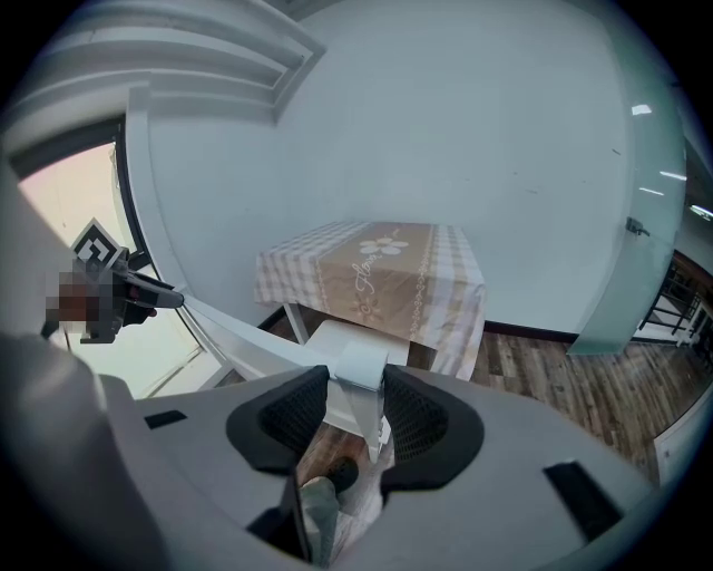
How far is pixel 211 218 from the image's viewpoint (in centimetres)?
77.1

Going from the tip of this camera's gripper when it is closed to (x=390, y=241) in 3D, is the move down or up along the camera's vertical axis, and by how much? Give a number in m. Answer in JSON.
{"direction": "up", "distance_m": 0.209}

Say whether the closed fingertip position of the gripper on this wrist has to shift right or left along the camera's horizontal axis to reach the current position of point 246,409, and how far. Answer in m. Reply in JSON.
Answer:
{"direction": "left", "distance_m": 0.035}

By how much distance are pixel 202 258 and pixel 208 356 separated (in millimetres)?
742

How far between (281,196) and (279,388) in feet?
4.768

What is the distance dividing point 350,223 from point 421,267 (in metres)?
0.691

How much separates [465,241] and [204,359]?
5.651ft

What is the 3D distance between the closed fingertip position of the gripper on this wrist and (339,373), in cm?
0.9

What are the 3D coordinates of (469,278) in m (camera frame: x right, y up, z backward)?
(0.271, 0.011, -0.346)

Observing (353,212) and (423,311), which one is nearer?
(423,311)

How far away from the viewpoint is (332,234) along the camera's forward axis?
2.556ft

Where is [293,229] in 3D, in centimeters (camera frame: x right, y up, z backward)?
(-50.6, 45.8, -135.9)

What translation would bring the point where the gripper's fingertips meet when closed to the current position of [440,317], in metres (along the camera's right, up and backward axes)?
(0.238, -0.038, -0.303)

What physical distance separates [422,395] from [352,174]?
3.800ft

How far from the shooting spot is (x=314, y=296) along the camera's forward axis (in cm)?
61.2

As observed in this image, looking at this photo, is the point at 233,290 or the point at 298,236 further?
the point at 233,290

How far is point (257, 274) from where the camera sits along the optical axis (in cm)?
69.8

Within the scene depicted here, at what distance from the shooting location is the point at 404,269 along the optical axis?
0.412 meters

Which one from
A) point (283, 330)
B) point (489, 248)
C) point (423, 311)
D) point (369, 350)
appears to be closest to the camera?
point (369, 350)

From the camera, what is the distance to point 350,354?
10.3cm

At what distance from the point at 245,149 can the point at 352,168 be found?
2.461ft

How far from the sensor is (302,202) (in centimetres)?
120.6

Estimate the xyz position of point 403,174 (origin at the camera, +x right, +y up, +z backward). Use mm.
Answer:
(289, 614, -838)

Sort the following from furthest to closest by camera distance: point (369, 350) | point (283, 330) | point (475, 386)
point (283, 330) > point (369, 350) > point (475, 386)

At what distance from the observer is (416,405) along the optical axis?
6.8cm

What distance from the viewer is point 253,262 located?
109.6cm
